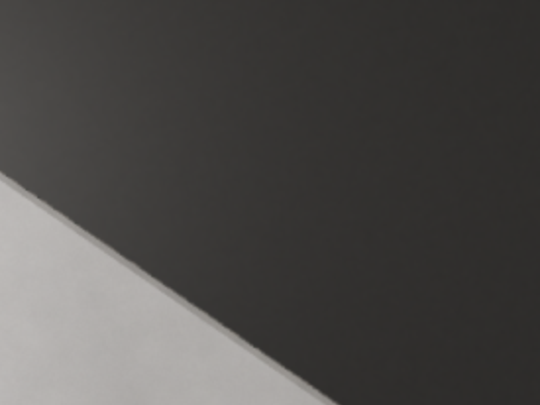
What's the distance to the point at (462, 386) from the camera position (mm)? 1048
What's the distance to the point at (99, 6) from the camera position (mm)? 1087
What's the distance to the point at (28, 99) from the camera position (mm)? 1074
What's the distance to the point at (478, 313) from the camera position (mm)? 1057
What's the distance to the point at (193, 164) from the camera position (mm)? 1069
